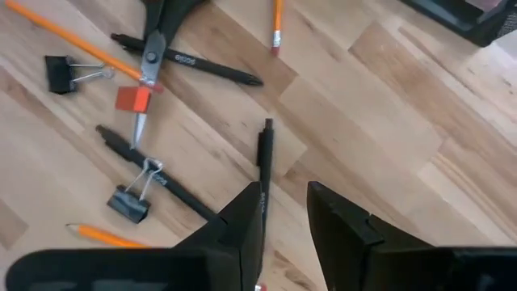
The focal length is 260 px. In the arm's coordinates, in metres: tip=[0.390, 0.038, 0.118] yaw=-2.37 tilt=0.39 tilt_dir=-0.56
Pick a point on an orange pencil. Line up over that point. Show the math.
Orange pencil: pixel (86, 230)
Where the gripper would land: (289, 170)
Error right in the image ≈ -0.180 m
Error up in the image ≈ -0.055 m
Image right, in the arm's axes = (cos(yaw), sin(yaw)) = (cos(-2.37), sin(-2.37)) = (-0.717, -0.697)
Image up, in the arm's axes = (-sin(yaw), cos(yaw)) = (0.697, -0.717)
Move = error right · image right + error up · image up = -0.180 · (-0.717, -0.697) + (-0.055) · (0.697, -0.717) = (0.091, 0.165) m
Target = tip + move = (0.390, 0.038) + (0.091, 0.165) = (0.481, 0.203) m
Length of the move = √(0.091² + 0.165²) = 0.188 m
Lined up before moving (within 0.02 m)? 0.188 ≥ 0.02, so no
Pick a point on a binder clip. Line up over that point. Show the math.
Binder clip: pixel (130, 204)
Where the gripper would land: (289, 170)
Error right in the image ≈ -0.136 m
Error up in the image ≈ -0.029 m
Image right, in the arm's axes = (cos(yaw), sin(yaw)) = (cos(-2.37), sin(-2.37)) = (-0.717, -0.697)
Image up, in the arm's axes = (-sin(yaw), cos(yaw)) = (0.697, -0.717)
Move = error right · image right + error up · image up = -0.136 · (-0.717, -0.697) + (-0.029) · (0.697, -0.717) = (0.077, 0.116) m
Target = tip + move = (0.390, 0.038) + (0.077, 0.116) = (0.467, 0.154) m
Length of the move = √(0.077² + 0.116²) = 0.139 m
Lined up before moving (within 0.02 m)? 0.139 ≥ 0.02, so no
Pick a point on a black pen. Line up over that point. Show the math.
Black pen: pixel (133, 44)
Where the gripper would land: (289, 170)
Error right in the image ≈ -0.138 m
Error up in the image ≈ 0.111 m
Image right, in the arm's axes = (cos(yaw), sin(yaw)) = (cos(-2.37), sin(-2.37)) = (-0.717, -0.697)
Image up, in the arm's axes = (-sin(yaw), cos(yaw)) = (0.697, -0.717)
Move = error right · image right + error up · image up = -0.138 · (-0.717, -0.697) + 0.111 · (0.697, -0.717) = (0.176, 0.017) m
Target = tip + move = (0.390, 0.038) + (0.176, 0.017) = (0.566, 0.055) m
Length of the move = √(0.176² + 0.017²) = 0.177 m
Lined up before moving (within 0.02 m)? 0.177 ≥ 0.02, so no
